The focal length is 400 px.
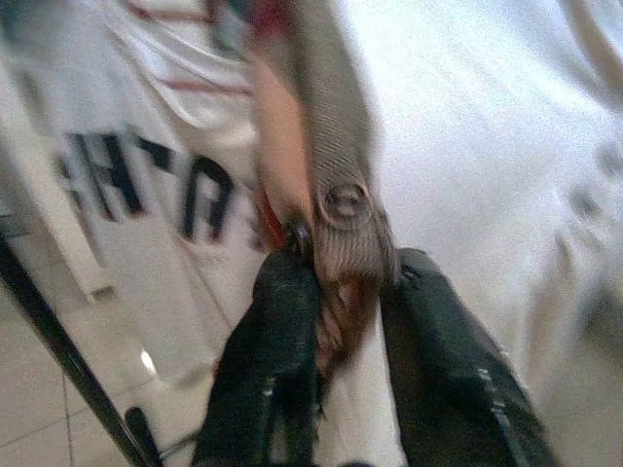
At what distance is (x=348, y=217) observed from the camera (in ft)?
0.268

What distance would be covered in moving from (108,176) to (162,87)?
12.5cm

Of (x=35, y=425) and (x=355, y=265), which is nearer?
(x=355, y=265)

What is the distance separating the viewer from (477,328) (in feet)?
0.224

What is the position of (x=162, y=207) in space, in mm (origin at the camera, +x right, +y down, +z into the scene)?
(-165, -30, 426)

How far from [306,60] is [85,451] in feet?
3.277

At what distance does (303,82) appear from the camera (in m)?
0.097

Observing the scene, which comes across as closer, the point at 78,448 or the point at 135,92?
the point at 135,92

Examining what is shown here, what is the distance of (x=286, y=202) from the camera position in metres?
0.092

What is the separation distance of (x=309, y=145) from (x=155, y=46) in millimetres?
318

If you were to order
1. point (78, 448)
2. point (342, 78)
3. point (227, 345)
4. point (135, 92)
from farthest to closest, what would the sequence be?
point (78, 448), point (135, 92), point (342, 78), point (227, 345)

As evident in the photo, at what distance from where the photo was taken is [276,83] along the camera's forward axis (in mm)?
101

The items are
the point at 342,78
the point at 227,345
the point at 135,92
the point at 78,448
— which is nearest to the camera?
the point at 227,345

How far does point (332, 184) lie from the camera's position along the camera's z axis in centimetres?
8.4

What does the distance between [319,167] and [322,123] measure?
0.041 ft

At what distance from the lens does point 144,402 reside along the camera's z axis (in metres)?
0.878

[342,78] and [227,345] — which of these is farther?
[342,78]

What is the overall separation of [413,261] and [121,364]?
1.009 metres

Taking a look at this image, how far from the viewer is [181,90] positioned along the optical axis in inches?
14.00

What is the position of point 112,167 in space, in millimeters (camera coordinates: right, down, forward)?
(-211, -71, 410)

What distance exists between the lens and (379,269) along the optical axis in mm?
80

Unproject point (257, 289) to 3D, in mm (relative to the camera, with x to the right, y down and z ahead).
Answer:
(-11, 11, 78)

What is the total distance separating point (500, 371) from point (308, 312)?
33mm
